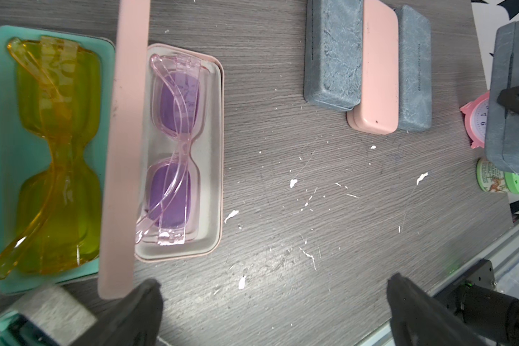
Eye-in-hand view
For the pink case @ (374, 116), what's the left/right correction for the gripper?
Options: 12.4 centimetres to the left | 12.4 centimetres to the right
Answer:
12.4 centimetres to the right
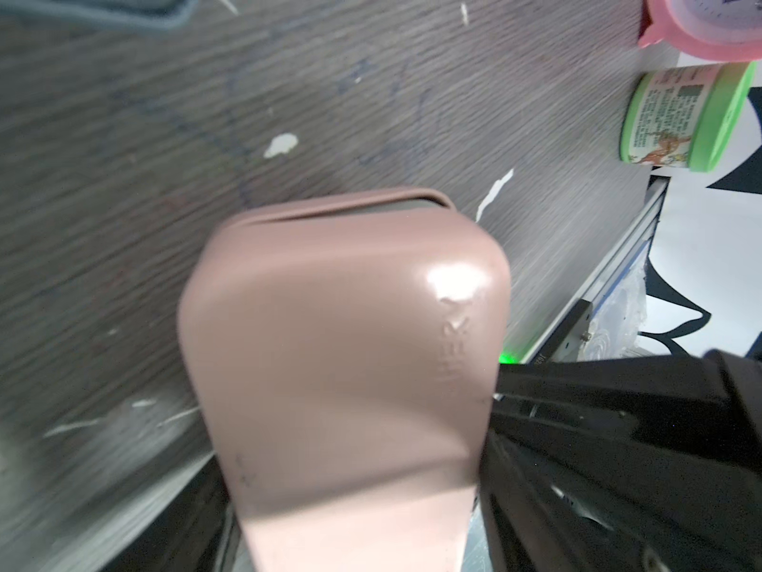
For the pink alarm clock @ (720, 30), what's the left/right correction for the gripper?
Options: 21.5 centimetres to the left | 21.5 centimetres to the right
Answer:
21.5 centimetres to the right
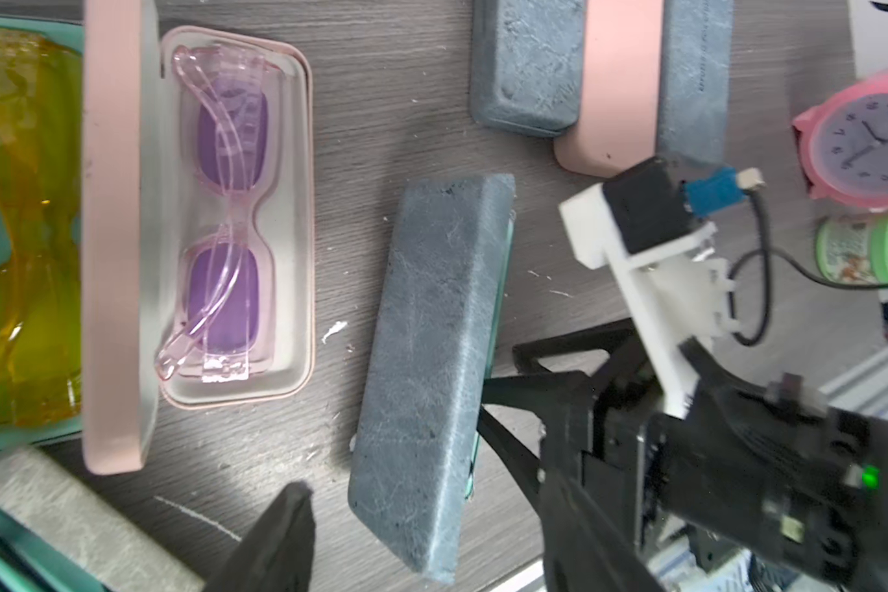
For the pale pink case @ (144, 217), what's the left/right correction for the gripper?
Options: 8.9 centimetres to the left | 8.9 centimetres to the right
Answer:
8.9 centimetres to the left
